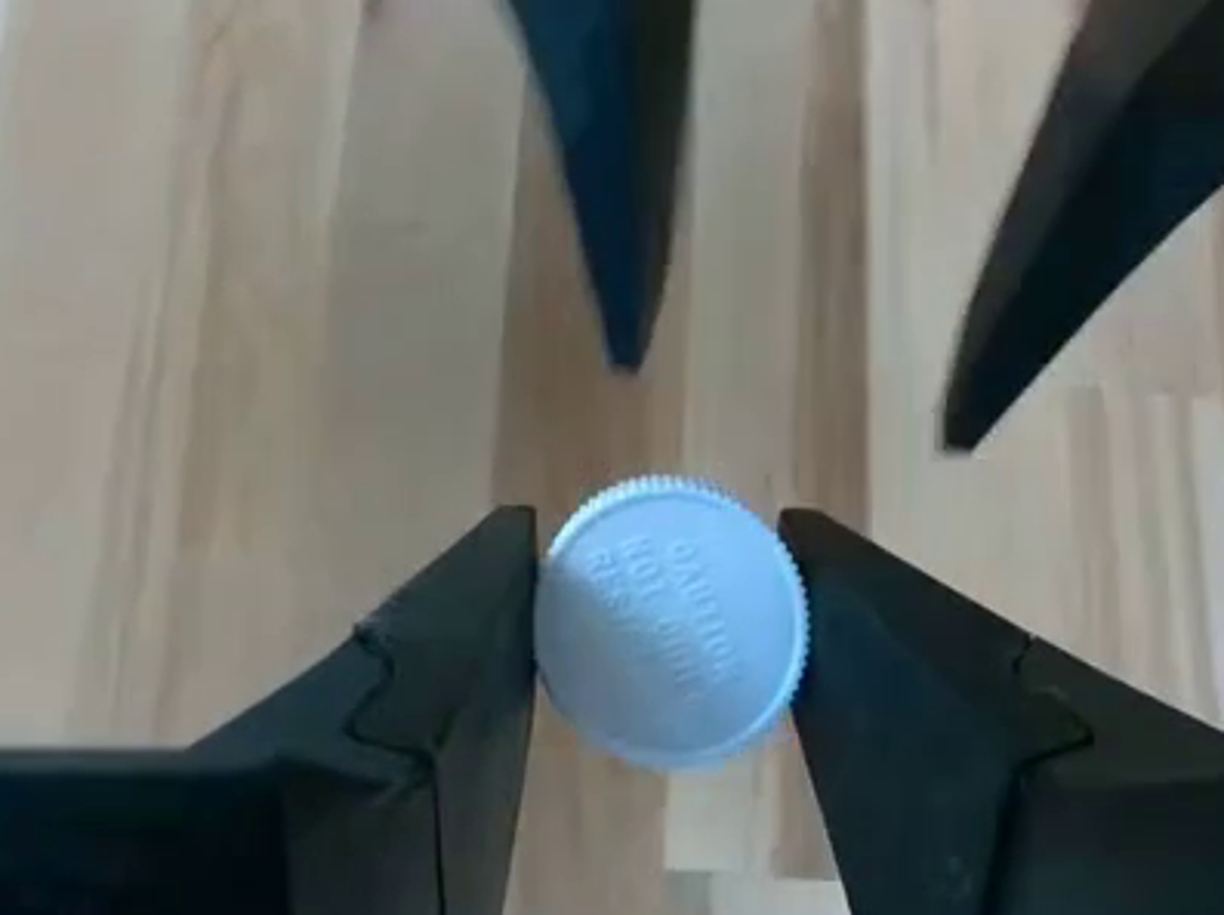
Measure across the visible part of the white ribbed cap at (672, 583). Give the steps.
Real span ≈ 2.7 cm
Endpoints: (672, 479), (672, 765)
Apparent span = 765 - 479 = 286 px
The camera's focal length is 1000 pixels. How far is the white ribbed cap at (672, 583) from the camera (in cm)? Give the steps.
Distance from the camera = focal length × real span / apparent span = 1000 × 2.7 / 286 = 9.4 cm
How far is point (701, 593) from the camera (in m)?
0.092
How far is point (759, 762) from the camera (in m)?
0.216
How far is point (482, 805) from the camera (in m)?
0.070
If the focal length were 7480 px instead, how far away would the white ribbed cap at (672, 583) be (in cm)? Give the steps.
Distance from the camera = focal length × real span / apparent span = 7480 × 2.7 / 286 = 70.6 cm
